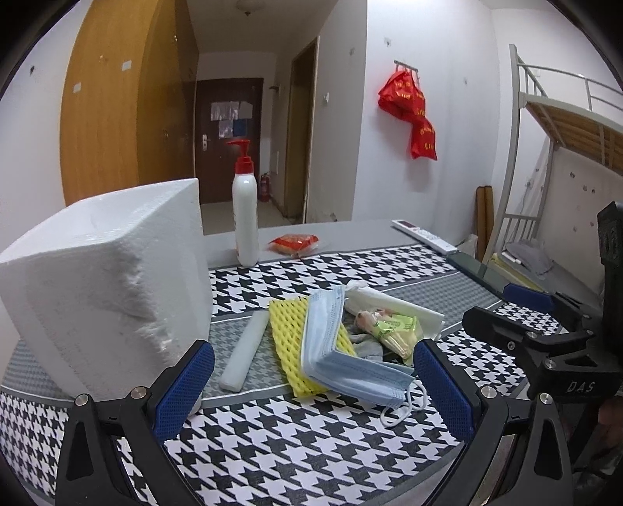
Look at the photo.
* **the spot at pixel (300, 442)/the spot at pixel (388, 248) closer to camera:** The spot at pixel (300, 442)
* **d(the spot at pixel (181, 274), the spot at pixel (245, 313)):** 12.8 cm
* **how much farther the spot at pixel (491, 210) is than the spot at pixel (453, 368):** 172.6 cm
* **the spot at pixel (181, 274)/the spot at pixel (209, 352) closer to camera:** The spot at pixel (209, 352)
